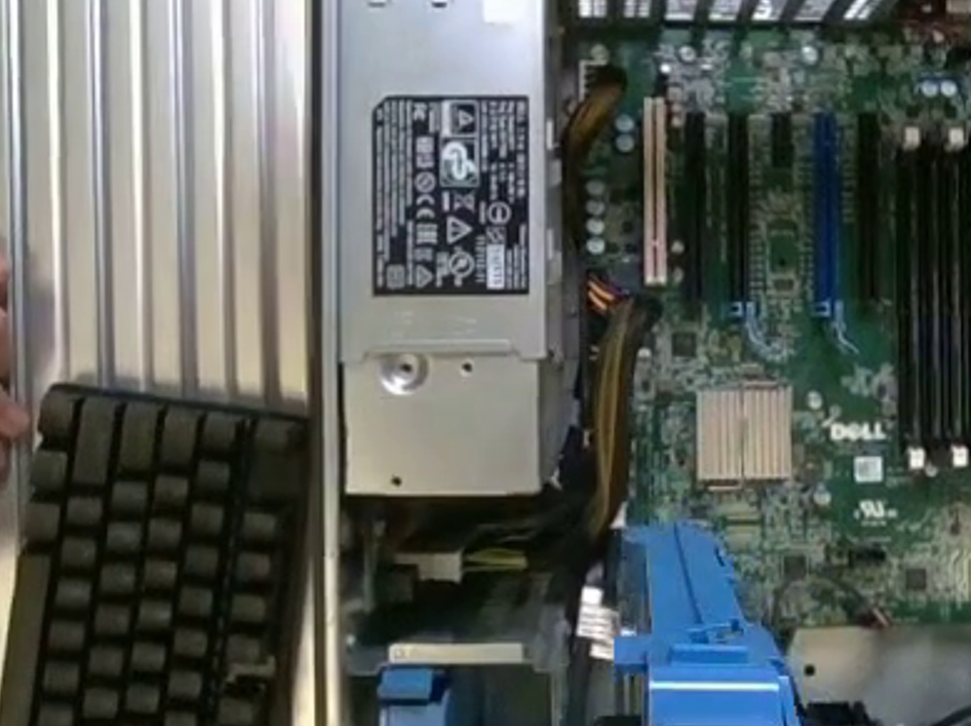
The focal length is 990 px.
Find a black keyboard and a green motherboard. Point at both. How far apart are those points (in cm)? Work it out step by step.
Black keyboard: at (136, 682), depth: about 44.8 cm
Green motherboard: at (934, 333), depth: about 47.2 cm
Gap across the image: about 40.7 cm
Depth gap = 47.2 - 44.8 = 2.4 cm
Total distance = sqrt(gap across the image^2 + depth gap^2) = sqrt(40.7^2 + 2.4^2) = 40.8 cm
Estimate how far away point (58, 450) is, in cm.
44.9
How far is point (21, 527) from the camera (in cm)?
47.9
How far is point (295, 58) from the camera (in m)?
0.482
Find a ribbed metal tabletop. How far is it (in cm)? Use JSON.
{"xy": [111, 133], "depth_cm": 48.0}
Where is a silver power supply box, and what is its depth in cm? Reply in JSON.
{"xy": [435, 183], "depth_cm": 31.8}
